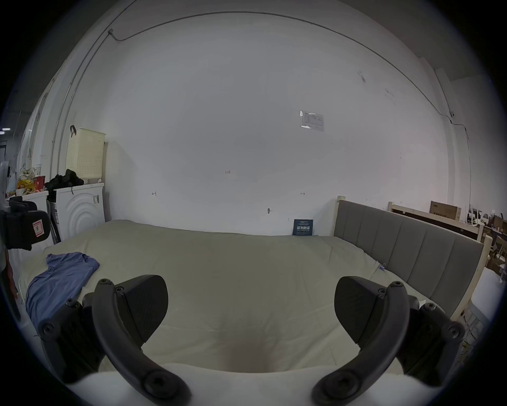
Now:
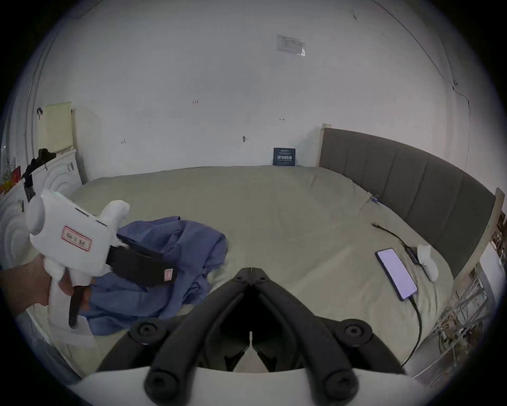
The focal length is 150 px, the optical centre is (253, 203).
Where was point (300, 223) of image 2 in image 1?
[323, 296]
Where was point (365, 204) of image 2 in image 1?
[375, 272]
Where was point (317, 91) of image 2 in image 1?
[333, 164]
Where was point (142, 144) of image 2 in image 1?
[172, 202]
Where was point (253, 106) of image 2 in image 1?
[278, 180]
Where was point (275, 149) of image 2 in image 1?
[295, 220]
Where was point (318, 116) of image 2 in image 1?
[333, 188]
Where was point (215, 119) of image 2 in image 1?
[243, 190]
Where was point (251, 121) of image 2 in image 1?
[275, 194]
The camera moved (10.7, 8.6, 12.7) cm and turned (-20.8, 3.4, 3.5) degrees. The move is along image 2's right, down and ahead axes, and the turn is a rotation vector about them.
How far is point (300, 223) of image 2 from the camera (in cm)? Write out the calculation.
In image 1: (323, 296)
Lens distortion: too large to triangulate
Depth ≈ 43.2 cm
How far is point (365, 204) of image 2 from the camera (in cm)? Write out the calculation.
In image 1: (375, 272)
Lens distortion: too large to triangulate
Depth ≈ 50.5 cm
